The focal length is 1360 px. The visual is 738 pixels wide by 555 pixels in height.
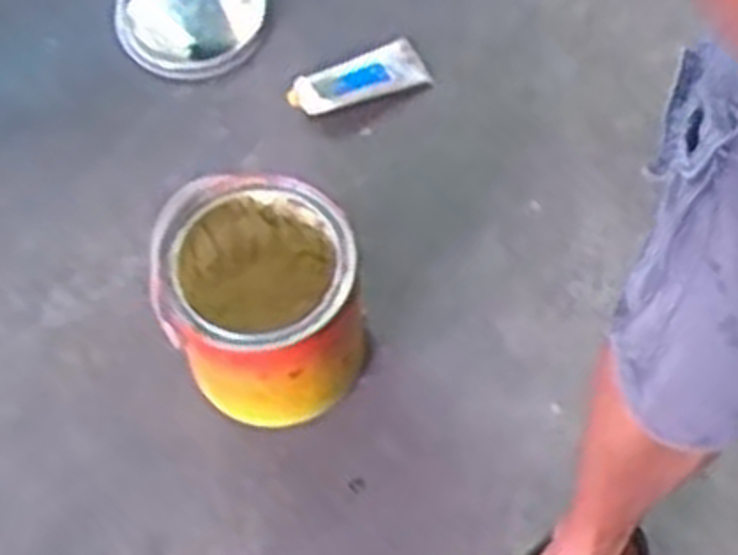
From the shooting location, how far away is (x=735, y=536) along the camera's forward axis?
1120 millimetres

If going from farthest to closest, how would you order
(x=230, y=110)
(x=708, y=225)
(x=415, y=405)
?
(x=230, y=110), (x=415, y=405), (x=708, y=225)

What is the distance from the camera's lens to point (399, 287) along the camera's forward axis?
1256mm

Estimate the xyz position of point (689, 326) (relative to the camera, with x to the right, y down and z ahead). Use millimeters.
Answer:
(164, 25, 690)

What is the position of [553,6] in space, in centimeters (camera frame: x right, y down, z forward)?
(19.4, -28.3, 145.0)

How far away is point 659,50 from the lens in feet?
4.405

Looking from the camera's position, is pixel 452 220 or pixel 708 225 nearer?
pixel 708 225

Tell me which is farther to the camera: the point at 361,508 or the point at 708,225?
the point at 361,508

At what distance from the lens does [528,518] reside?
114.5 cm

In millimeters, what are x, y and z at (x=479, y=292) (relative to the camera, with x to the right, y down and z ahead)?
(102, 14, 1256)

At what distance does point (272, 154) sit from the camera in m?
1.307

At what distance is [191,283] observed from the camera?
47.53 inches

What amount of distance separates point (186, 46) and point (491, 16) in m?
0.328

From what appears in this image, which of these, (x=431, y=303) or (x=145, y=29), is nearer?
(x=431, y=303)

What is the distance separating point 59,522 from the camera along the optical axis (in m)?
1.137

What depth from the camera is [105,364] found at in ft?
3.949

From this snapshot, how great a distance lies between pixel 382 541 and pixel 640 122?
485 mm

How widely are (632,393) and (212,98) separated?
689 millimetres

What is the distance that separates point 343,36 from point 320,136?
12.1cm

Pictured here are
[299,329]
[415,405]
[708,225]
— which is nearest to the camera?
[708,225]

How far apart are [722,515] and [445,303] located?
31.4 cm

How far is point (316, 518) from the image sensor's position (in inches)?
44.56

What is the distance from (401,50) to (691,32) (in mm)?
286
